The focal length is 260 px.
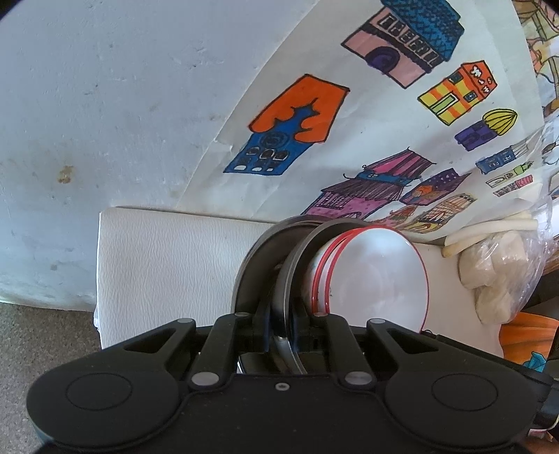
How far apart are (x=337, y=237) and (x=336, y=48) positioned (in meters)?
0.097

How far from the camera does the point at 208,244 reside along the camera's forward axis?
0.184m

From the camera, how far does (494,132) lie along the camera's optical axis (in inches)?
5.22

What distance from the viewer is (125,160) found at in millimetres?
124

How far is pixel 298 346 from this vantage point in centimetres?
10.0

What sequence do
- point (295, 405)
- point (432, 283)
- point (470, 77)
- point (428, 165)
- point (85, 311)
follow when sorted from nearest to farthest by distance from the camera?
point (295, 405)
point (470, 77)
point (428, 165)
point (432, 283)
point (85, 311)

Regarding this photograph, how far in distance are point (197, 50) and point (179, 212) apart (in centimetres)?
12.3

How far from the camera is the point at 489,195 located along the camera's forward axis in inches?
9.76

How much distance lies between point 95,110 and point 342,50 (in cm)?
11.1

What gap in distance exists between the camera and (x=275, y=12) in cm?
6.7

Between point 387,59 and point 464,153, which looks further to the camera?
point 464,153

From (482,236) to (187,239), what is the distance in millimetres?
462

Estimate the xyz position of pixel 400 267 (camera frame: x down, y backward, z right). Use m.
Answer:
(0.022, -0.165, 0.081)

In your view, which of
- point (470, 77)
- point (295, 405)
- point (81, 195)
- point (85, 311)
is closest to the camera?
point (295, 405)

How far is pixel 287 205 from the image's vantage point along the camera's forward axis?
20.4 centimetres

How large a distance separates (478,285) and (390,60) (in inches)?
18.58

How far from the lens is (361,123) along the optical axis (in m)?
0.128

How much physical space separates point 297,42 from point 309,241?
0.099m

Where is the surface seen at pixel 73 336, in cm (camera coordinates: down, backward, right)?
(28.6, -52.5, -58.6)

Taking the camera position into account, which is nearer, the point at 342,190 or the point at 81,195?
the point at 81,195

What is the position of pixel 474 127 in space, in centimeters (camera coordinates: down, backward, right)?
(-7.3, -13.1, 13.1)

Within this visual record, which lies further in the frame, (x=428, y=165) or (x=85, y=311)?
(x=85, y=311)

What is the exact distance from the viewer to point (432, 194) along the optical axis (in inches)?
8.78
